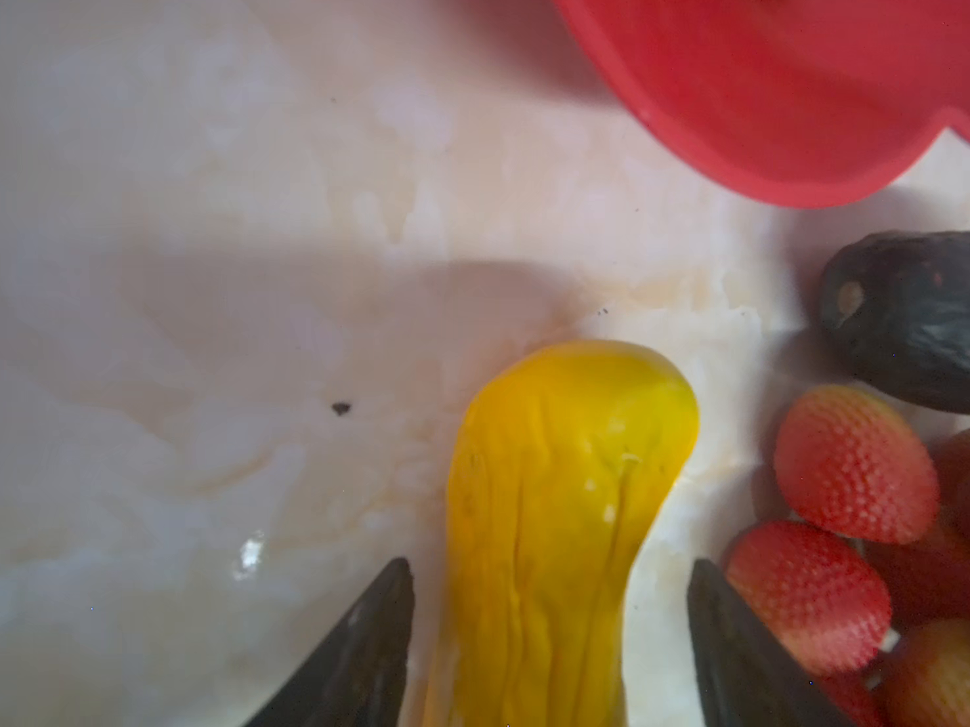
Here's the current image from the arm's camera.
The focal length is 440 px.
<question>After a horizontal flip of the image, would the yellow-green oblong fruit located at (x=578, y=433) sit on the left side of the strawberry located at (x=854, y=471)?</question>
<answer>no</answer>
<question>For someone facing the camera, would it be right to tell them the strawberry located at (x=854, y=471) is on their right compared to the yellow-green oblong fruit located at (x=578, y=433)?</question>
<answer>no</answer>
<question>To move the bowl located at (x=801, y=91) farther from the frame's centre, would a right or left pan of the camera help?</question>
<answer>left</answer>
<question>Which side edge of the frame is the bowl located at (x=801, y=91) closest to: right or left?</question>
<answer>right</answer>
